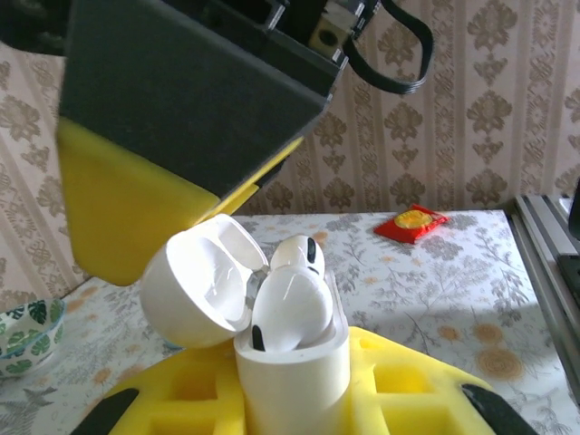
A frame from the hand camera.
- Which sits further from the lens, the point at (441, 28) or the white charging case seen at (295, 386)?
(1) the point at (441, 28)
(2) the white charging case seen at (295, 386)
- 1
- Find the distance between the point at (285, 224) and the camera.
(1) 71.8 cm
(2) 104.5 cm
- 1
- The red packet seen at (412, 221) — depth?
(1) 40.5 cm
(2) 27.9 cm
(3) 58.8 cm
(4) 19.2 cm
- 3
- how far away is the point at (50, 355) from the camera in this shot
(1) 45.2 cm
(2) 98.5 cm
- 1
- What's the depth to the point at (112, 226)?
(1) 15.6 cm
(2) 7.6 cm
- 2
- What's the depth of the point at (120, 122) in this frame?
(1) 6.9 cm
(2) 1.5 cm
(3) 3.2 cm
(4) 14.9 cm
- 1
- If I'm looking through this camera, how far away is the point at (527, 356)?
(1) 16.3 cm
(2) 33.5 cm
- 2
